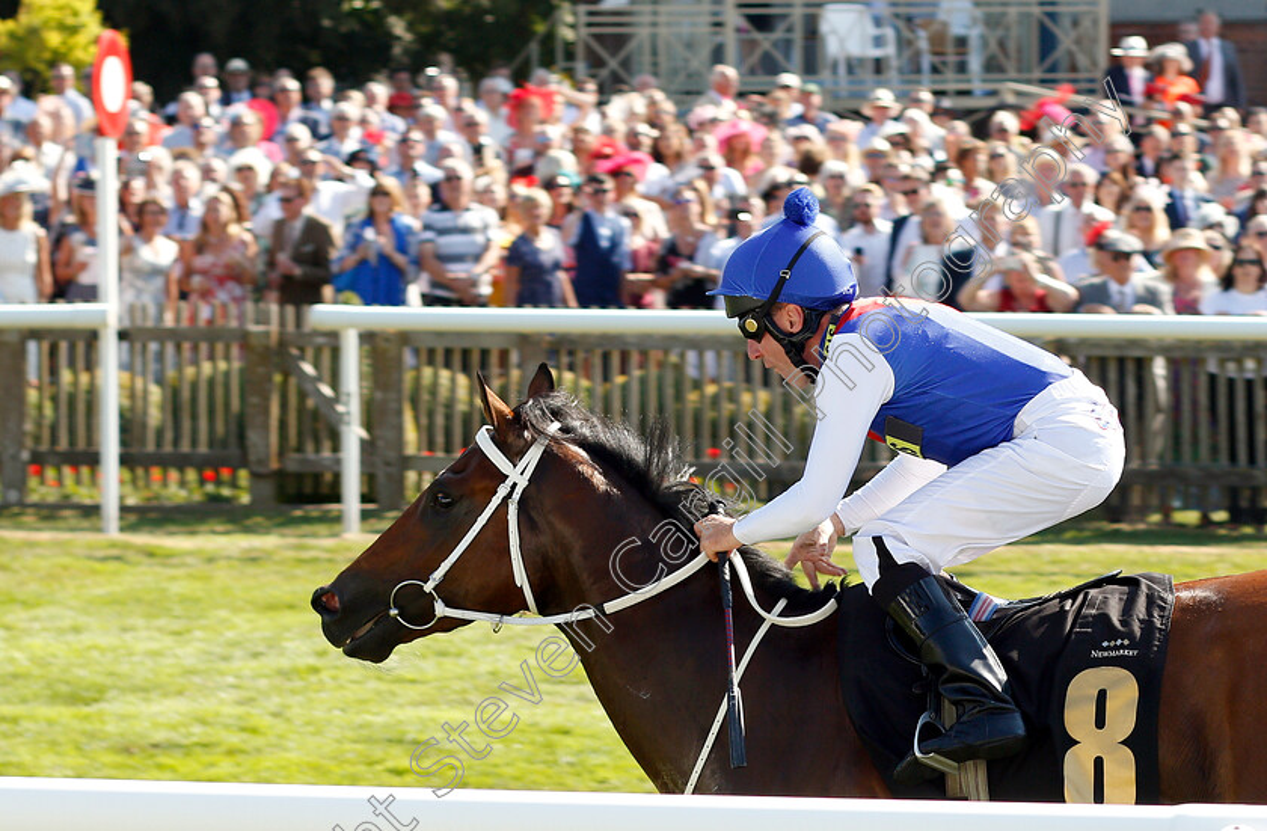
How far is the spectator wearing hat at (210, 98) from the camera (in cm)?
2485.9
